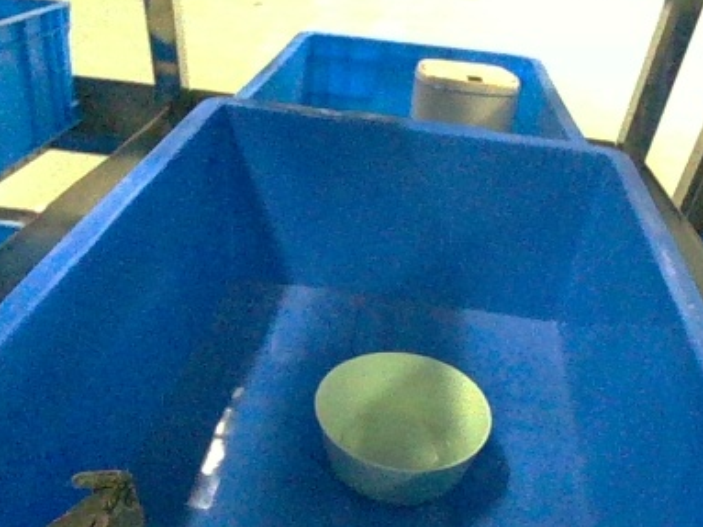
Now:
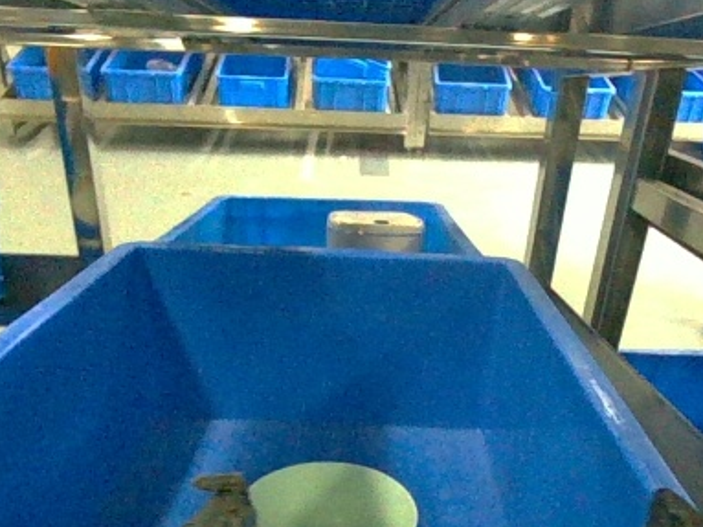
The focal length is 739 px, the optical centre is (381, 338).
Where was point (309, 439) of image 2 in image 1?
[383, 316]
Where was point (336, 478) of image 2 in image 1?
[410, 371]
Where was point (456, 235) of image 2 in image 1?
[554, 104]
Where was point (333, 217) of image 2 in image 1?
[422, 67]
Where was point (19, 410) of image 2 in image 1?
[112, 291]
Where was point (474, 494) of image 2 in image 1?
[543, 392]
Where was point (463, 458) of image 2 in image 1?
[536, 351]
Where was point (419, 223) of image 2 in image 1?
[514, 82]
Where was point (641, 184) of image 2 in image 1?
out of view
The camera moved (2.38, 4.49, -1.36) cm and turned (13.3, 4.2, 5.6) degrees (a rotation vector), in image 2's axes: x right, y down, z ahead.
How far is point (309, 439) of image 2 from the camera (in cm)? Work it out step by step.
Match in image 1: (383, 316)
Lens distortion: small
Without the rotation = (383, 316) rotated by (-13.3, -4.2, -5.6) degrees = (334, 492)
Parallax in y = 492 - 439 = 53 px
Pixels from centre = 492 - 338 = 154 px
Depth = (focal length · move down - pixels from centre · move ahead) / parallax = (739 · 4.49 - 154 · (-1.36)) / 53 = (3318.11 - (-209.44)) / 53 = 3527.55 / 53 = 66.6 cm
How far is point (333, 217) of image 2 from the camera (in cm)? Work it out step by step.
Match in image 1: (422, 67)
Lens distortion: small
Without the rotation = (422, 67) rotated by (-13.3, -4.2, -5.6) degrees = (350, 249)
Parallax in y = 249 - 217 = 32 px
Pixels from centre = 249 - 338 = -89 px
Depth = (focal length · move down - pixels from centre · move ahead) / parallax = (739 · 4.49 - (-89) · (-1.36)) / 32 = (3318.11 - 121.04) / 32 = 3197.07 / 32 = 99.9 cm
